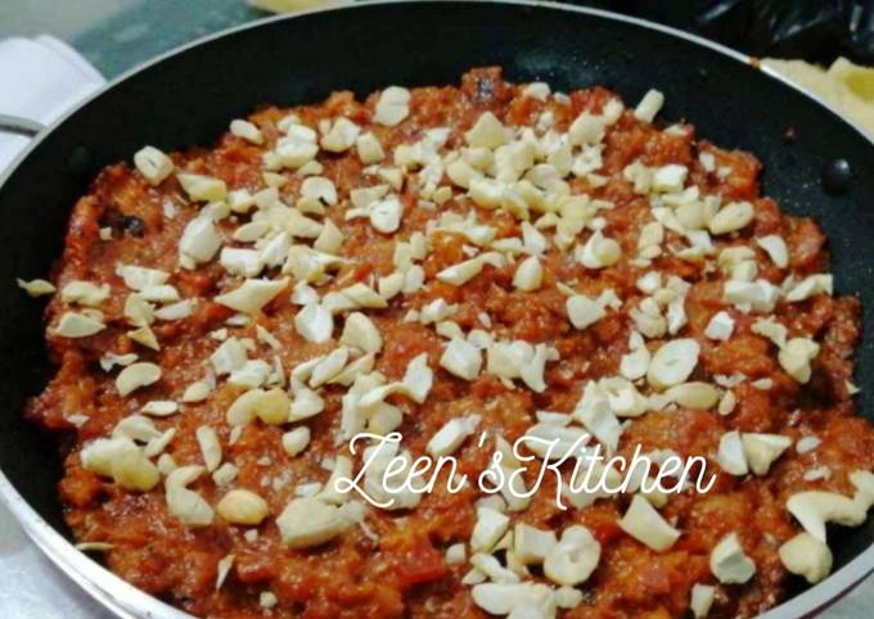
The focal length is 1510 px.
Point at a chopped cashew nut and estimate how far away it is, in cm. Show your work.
Pixel: (806, 557)
Edge pixels: (784, 543), (829, 572)
Span in the image = √((829 - 784)² + (572 - 543)²) = 54 px
Real span ≈ 1.3 cm
Distance from the camera = focal length × real span / span in the image = 1510 × 1.3 / 54 = 36.4 cm
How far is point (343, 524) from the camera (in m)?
0.37
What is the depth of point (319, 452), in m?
0.39
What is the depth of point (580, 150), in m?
0.48
